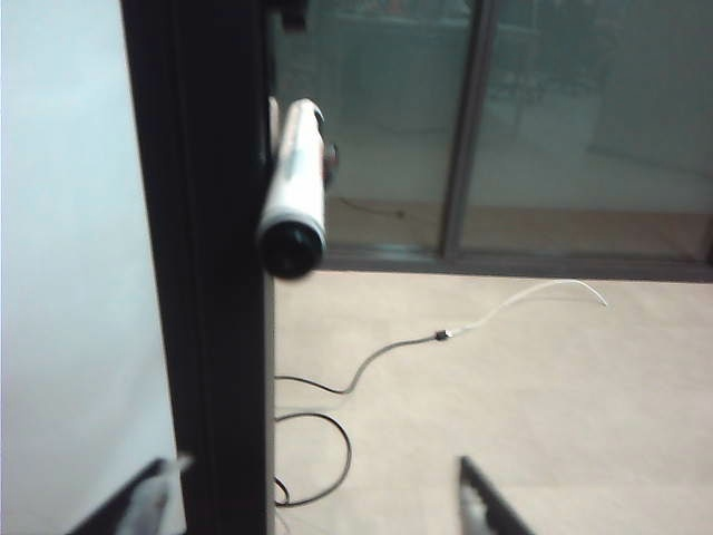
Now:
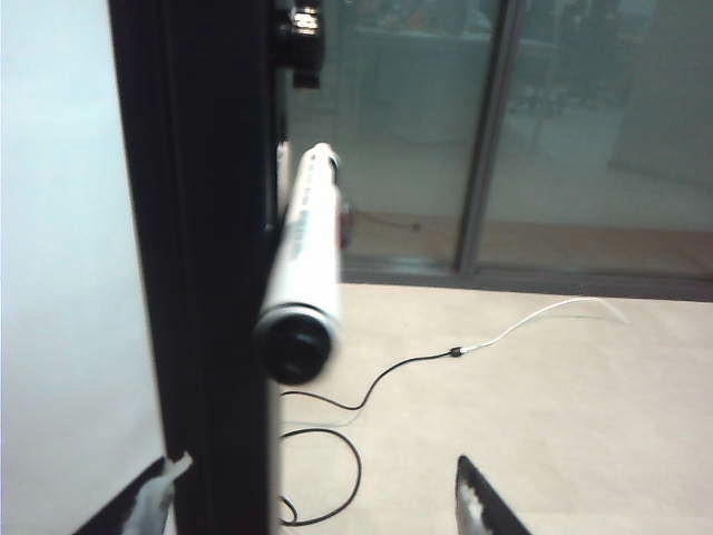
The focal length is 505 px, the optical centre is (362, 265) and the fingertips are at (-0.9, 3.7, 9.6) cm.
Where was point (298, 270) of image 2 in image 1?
[292, 189]
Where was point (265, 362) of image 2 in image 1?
[263, 256]
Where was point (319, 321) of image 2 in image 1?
[311, 227]
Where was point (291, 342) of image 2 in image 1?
[287, 242]
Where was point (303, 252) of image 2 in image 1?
[295, 176]
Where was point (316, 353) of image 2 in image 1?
[309, 254]
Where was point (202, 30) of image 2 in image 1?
out of view
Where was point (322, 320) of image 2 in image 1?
[314, 227]
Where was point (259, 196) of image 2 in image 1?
[253, 125]
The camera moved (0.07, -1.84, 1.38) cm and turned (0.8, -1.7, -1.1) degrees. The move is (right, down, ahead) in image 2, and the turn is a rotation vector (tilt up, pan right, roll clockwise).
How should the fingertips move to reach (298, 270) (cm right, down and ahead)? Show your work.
Match in image 1: (292, 189)
Lens distortion: small
Without the rotation = (292, 189) rotated by (-0.8, 1.7, 1.1) degrees = (309, 195)
Shift in y = 195 - 270 = -75 px
Pixels from centre = 195 - 265 = -70 px
Depth = (focal length * move down - pixels from centre * move ahead) / shift = (505 * (-1.84) - (-70) * 1.38) / (-75) = (-929.2 - (-96.6)) / (-75) = -832.6 / (-75) = 11.1 cm
Right of the camera = (x - centre x) * depth / focal length = (298 - 362) * 11.1 / 505 = -1.4 cm
Down from the camera = (y - centre y) * depth / focal length = (270 - 265) * 11.1 / 505 = 0.1 cm
Offset = (right, down, depth) - fingertips = (-1.4, 0.1, 11.1) - (-0.9, 3.7, 9.6) = (-0.5, -3.6, 1.5) cm
Between the fingers? no
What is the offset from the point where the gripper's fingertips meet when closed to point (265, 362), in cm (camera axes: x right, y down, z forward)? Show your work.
Match in image 1: (263, 256)
Lens distortion: small
Without the rotation = (263, 256) rotated by (-0.8, 1.7, 1.1) degrees = (279, 261)
Shift in y = 261 - 362 = -101 px
Pixels from centre = 261 - 265 = -4 px
Depth = (focal length * move down - pixels from centre * move ahead) / shift = (505 * (-1.84) - (-4) * 1.38) / (-101) = (-929.2 - (-5.52)) / (-101) = -923.68 / (-101) = 9.1 cm
Right of the camera = (x - centre x) * depth / focal length = (265 - 362) * 9.1 / 505 = -1.7 cm
Down from the camera = (y - centre y) * depth / focal length = (362 - 265) * 9.1 / 505 = 1.7 cm
Offset = (right, down, depth) - fingertips = (-1.7, 1.7, 9.1) - (-0.9, 3.7, 9.6) = (-0.8, -2.0, -0.5) cm
Between the fingers? no
